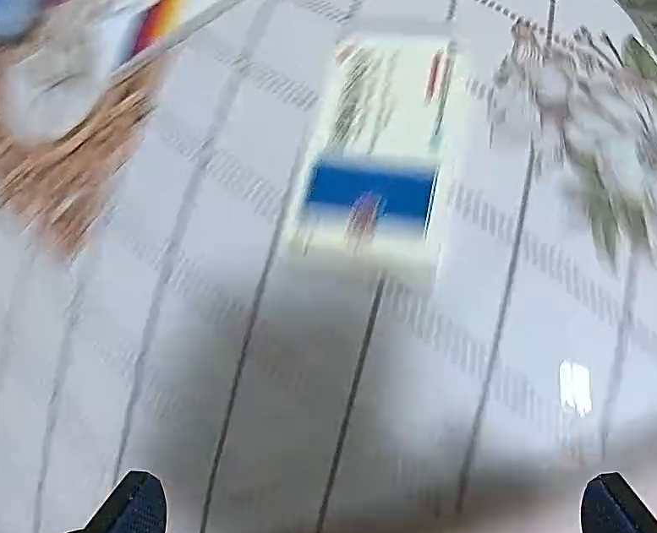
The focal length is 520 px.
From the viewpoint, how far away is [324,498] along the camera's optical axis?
222 millimetres

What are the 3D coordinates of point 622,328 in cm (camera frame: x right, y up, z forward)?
(13.3, -2.5, 20.8)

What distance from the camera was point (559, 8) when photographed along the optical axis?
25.9 centimetres

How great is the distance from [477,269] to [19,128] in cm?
34.6

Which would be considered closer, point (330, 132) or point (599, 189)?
point (599, 189)

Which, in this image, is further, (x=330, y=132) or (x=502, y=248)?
(x=330, y=132)

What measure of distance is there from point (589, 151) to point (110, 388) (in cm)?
28.0

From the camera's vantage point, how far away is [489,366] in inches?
8.65

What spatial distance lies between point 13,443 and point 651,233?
1.257ft

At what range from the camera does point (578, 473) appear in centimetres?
19.7

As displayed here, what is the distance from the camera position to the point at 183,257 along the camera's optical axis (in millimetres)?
272

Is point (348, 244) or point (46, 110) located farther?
point (46, 110)

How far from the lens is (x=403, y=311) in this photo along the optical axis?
0.235m

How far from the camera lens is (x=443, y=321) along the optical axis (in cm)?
23.0

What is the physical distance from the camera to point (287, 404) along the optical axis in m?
0.238

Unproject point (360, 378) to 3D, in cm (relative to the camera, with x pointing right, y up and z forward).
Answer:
(1.4, -5.1, 23.2)

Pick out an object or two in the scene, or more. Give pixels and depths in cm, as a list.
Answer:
- cream box [377,162]: 25.8 cm

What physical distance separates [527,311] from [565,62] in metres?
0.142
